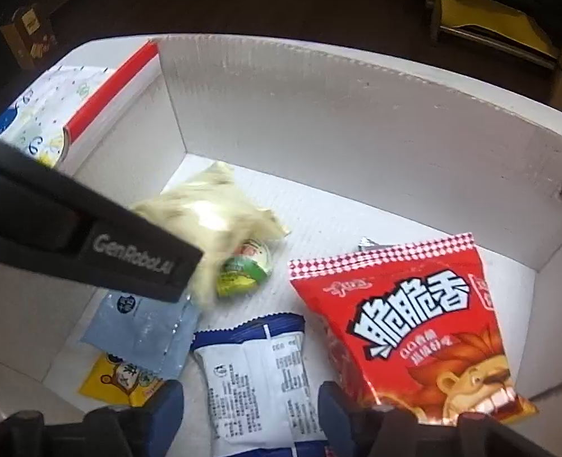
How far apart are point [146, 240] and point [397, 229] in real space, point to point?
Roughly 202 millimeters

Which one's further back, point [522, 145] or point [146, 240]?
Point [522, 145]

Kindly provide the distance between point [22, 256] and point [522, 145].
Roughly 219 millimeters

Which is nearer to us in this shot, point [22, 256] or point [397, 229]?
Point [22, 256]

please estimate depth for point [473, 35]
Roughly 1531 millimeters

